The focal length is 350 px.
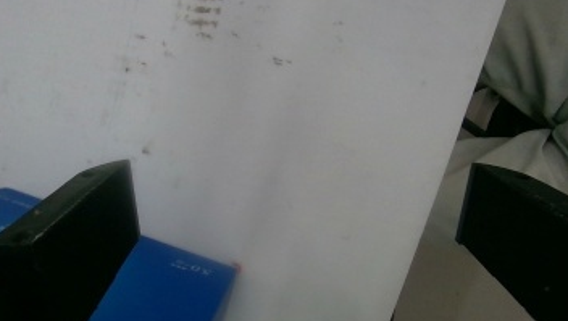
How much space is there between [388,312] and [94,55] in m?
0.353

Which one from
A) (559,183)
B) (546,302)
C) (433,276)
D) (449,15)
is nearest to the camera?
(546,302)

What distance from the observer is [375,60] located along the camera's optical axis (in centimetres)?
29.8

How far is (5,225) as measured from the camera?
0.834 ft

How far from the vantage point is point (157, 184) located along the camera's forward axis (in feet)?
1.041

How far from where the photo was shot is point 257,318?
32.2 centimetres

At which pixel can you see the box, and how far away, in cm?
[154,308], 22.6 cm

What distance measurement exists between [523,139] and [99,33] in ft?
1.634

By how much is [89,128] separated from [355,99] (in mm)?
244

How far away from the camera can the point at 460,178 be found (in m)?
0.426

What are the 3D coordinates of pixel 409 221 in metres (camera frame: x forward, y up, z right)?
(0.308, -0.053, 0.107)

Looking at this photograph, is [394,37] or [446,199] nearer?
[394,37]

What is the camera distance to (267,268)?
12.50 inches

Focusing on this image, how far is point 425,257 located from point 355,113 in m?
0.764

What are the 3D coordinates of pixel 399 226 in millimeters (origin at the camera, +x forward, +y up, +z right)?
(308, -57, 99)

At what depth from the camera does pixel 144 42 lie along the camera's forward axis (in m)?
0.307

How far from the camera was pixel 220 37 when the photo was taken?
11.93 inches

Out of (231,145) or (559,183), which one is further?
(559,183)
